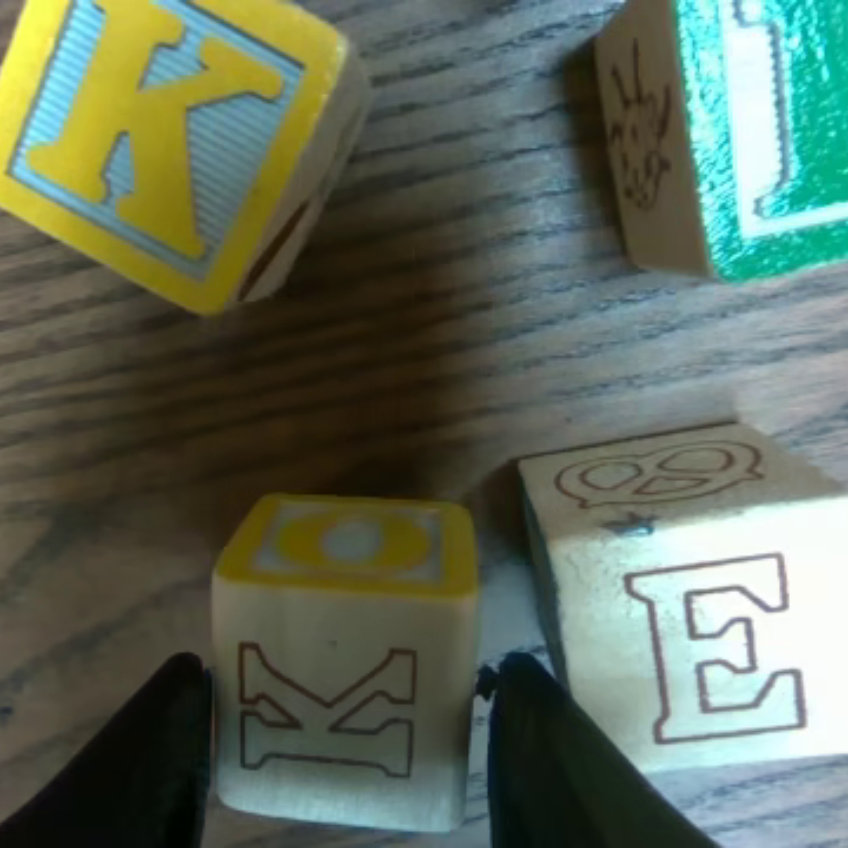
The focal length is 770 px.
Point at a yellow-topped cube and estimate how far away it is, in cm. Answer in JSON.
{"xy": [345, 587], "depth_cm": 8.3}
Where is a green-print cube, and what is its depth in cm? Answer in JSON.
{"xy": [842, 128], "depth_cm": 6.5}
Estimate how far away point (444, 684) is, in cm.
8.2
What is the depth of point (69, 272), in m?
0.11
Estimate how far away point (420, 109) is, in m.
0.10
